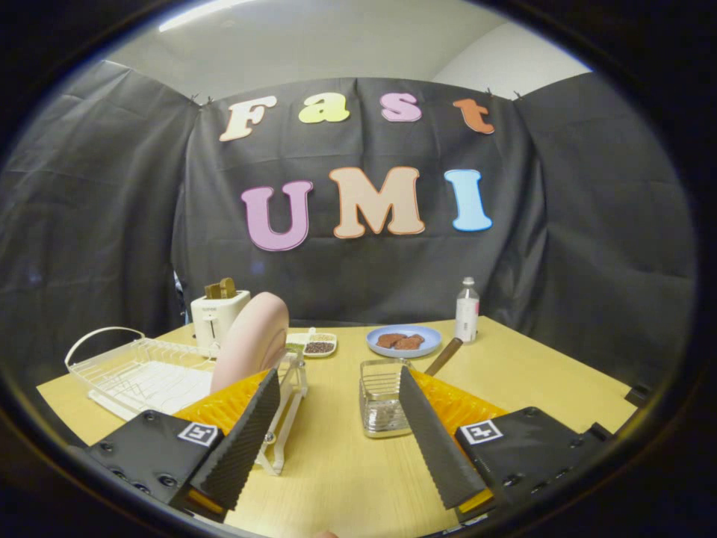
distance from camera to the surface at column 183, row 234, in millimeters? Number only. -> 879
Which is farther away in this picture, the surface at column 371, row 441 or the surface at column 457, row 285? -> surface at column 457, row 285
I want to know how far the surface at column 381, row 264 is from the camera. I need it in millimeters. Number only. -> 999
